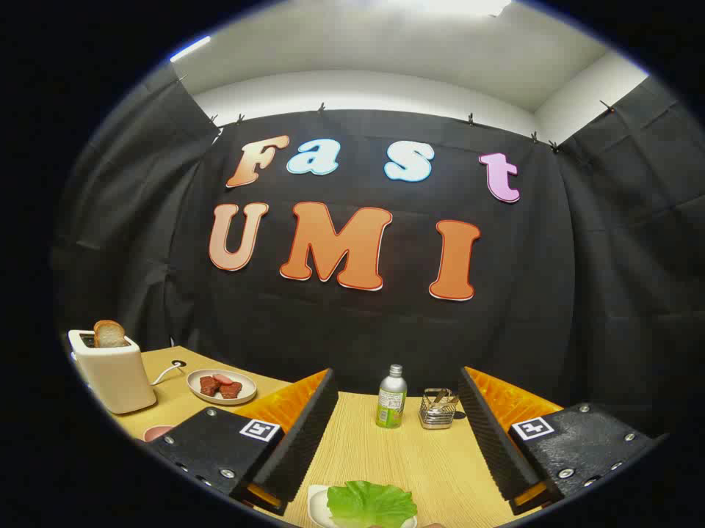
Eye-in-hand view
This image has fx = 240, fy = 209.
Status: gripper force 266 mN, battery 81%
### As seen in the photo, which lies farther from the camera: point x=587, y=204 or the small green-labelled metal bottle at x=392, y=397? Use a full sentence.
Depth comparison of point x=587, y=204 and the small green-labelled metal bottle at x=392, y=397: the farther is point x=587, y=204.

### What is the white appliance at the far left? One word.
Toaster

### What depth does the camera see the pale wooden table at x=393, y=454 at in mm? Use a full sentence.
The distance between the lens and the pale wooden table at x=393, y=454 is 308 millimeters.

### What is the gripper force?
266 mN

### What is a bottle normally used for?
It is used to hold liquids such as drinks.

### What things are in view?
Toaster, bread, plate of meat, bottle, wire basket, lettuce, table, wall letters

